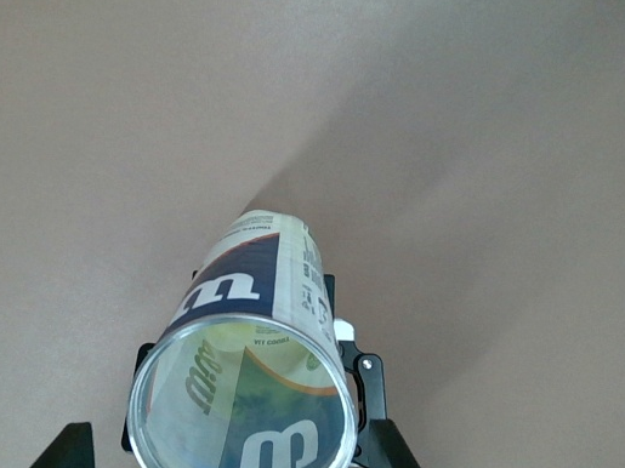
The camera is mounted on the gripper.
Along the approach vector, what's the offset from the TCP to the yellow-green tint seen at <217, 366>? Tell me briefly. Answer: Close to 0.017 m.
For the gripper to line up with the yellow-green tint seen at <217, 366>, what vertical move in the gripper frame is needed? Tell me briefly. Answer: Looks like 0.017 m up.
